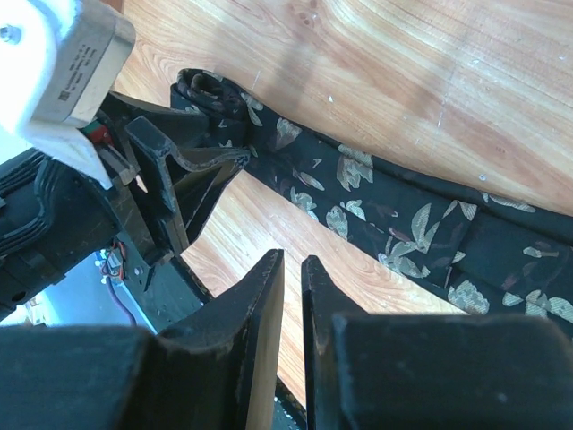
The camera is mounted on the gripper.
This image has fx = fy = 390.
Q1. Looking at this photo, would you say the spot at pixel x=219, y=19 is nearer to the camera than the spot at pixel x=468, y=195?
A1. no

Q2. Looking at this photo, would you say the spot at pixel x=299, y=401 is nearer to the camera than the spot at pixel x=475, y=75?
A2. no

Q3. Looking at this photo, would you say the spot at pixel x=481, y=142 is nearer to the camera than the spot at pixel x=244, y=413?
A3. no

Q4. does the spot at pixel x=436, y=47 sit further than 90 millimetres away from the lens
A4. yes

